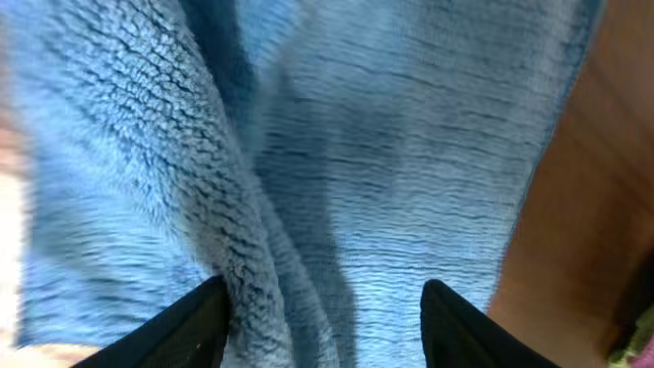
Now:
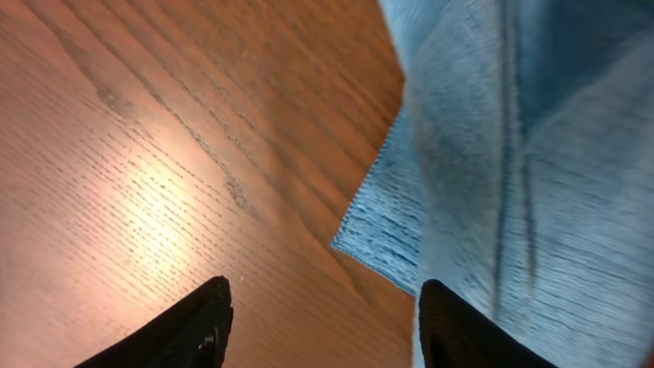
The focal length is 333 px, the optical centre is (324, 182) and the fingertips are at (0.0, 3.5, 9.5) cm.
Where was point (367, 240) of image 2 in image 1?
[80, 317]
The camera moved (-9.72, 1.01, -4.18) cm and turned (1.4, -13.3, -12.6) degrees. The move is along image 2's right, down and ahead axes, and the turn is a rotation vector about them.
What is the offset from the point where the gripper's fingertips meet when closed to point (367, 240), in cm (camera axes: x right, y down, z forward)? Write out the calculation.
In image 1: (80, 317)
Lens distortion: small
With the camera's turn undone = (80, 317) rotated by (-1.4, 13.3, 12.6) degrees = (161, 266)
Shift in x = 161 − 367 = -206 px
Pixels from centre = 161 − 324 = -163 px
Depth = (focal length × move right − pixels from centre × move ahead) / shift = (333 × (-9.72) − (-163) × (-4.18)) / (-206) = (-3236.76 − 681.34) / (-206) = -3918.1 / (-206) = 19.0 cm
Right of the camera = (x − centre x) × depth / focal length = (367 − 324) × 19.0 / 333 = 2.5 cm
Down from the camera = (y − centre y) × depth / focal length = (240 − 182) × 19.0 / 333 = 3.3 cm
Offset = (right, down, depth) − fingertips = (2.5, 3.3, 19.0) − (0.0, 3.5, 9.5) = (2.5, -0.2, 9.5) cm
If I closed now, would that point be between the fingertips? no
